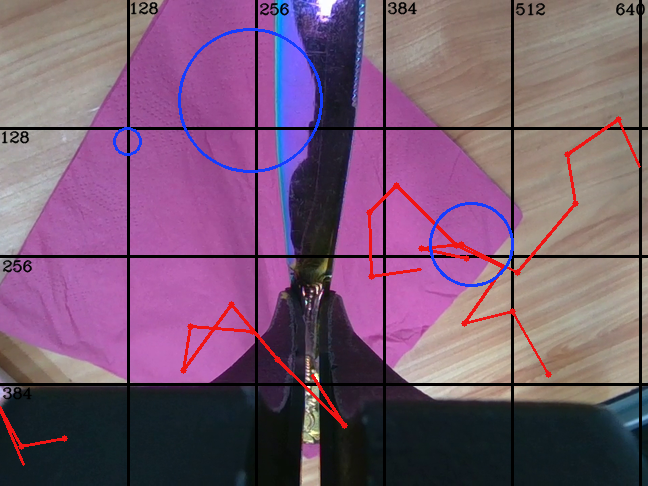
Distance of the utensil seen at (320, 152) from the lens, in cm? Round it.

12

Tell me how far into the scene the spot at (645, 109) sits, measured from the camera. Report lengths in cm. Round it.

23

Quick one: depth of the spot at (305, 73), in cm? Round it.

11

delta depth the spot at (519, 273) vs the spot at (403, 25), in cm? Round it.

8

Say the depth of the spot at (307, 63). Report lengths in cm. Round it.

11

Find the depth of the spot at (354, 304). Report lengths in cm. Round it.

24

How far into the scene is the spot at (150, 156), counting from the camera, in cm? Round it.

19

